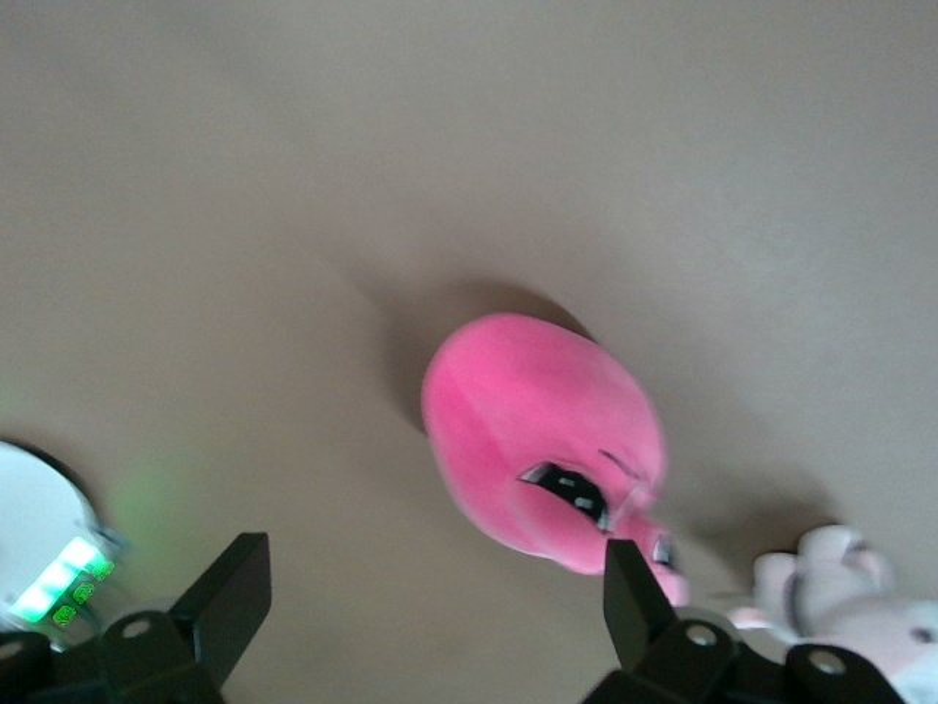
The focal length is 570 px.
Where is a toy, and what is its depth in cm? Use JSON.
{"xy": [545, 433], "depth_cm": 31.4}
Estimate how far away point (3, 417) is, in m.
0.469
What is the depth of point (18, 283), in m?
0.412
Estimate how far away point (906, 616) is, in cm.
43.3
